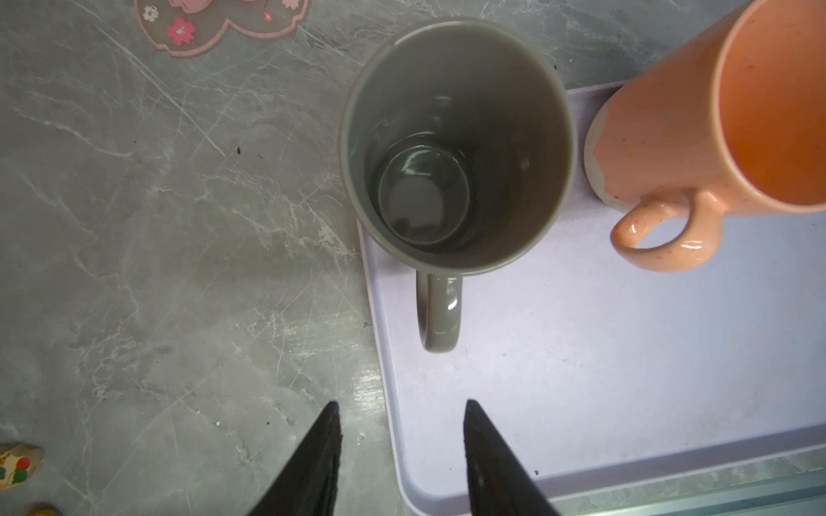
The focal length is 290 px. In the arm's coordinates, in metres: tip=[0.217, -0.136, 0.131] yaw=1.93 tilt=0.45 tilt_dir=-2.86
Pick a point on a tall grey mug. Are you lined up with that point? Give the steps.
Tall grey mug: pixel (445, 144)
Spot straight below the gripper: (393, 325)
Gap right in the image ≈ 0.036 m
Gap up in the image ≈ 0.120 m
Image right, in the arm's axes = (cos(yaw), sin(yaw)) = (cos(1.93), sin(1.93)) = (-0.352, 0.936)
Image up, in the arm's axes = (-sin(yaw), cos(yaw)) = (-0.936, -0.352)
Move = gap right · image right + gap up · image up = 0.036 · (-0.352, 0.936) + 0.120 · (-0.936, -0.352) = (-0.125, -0.009) m
Target = tip + move = (0.217, -0.136) + (-0.125, -0.009) = (0.092, -0.145) m
Length of the move = √((-0.125)² + (-0.009)²) = 0.125 m
Lined up (within 0.02 m)? 0.125 ≥ 0.02, so no
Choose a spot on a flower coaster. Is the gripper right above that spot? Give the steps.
Flower coaster: pixel (185, 26)
Spot straight below the gripper: (393, 325)
Gap right in the image ≈ -0.143 m
Gap up in the image ≈ 0.199 m
Image right, in the arm's axes = (cos(yaw), sin(yaw)) = (cos(1.93), sin(1.93)) = (-0.352, 0.936)
Image up, in the arm's axes = (-sin(yaw), cos(yaw)) = (-0.936, -0.352)
Move = gap right · image right + gap up · image up = -0.143 · (-0.352, 0.936) + 0.199 · (-0.936, -0.352) = (-0.136, -0.204) m
Target = tip + move = (0.217, -0.136) + (-0.136, -0.204) = (0.081, -0.340) m
Length of the move = √((-0.136)² + (-0.204)²) = 0.245 m
Lined up (within 0.02 m)? 0.245 ≥ 0.02, so no
